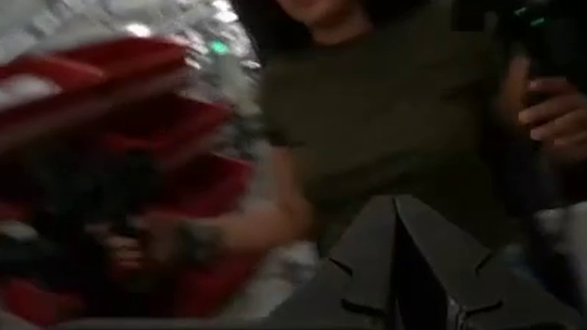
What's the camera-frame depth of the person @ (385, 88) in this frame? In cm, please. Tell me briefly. Measured from the camera, the person @ (385, 88) is 66.2 cm away.
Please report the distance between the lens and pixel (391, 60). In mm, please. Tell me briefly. Pixel (391, 60) sits 656 mm from the camera.
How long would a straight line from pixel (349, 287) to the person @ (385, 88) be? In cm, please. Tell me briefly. Going straight from pixel (349, 287) to the person @ (385, 88) covers 62.0 cm.
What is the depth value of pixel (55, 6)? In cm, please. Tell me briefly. In camera coordinates, pixel (55, 6) has a depth of 373.5 cm.
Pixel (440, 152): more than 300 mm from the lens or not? yes
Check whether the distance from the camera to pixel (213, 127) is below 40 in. no
